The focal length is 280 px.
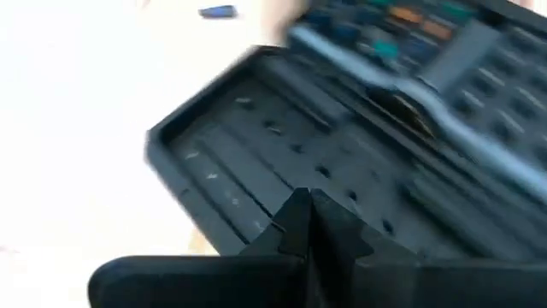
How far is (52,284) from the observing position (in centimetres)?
13.1

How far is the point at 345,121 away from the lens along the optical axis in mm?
145

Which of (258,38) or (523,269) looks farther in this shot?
(258,38)

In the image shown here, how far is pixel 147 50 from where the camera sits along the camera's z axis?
188 mm

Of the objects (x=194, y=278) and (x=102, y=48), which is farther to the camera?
(x=102, y=48)

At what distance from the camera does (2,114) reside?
0.596 feet

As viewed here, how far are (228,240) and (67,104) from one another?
0.474ft

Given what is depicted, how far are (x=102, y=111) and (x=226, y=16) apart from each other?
0.105 metres

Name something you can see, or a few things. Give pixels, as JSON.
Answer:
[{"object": "case", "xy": [343, 162]}]

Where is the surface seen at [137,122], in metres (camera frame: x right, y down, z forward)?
(-0.084, -0.021, 0.166)

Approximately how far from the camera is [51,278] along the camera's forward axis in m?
0.133

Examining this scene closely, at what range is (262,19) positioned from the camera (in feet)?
0.630

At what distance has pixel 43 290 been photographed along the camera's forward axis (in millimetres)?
131

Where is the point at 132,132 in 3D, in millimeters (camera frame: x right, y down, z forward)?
(-85, -15, 164)

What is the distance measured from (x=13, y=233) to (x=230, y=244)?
0.123m

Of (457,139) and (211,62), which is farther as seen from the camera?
(211,62)

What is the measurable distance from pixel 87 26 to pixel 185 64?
9.4 centimetres

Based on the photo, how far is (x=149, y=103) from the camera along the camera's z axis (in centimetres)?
17.0
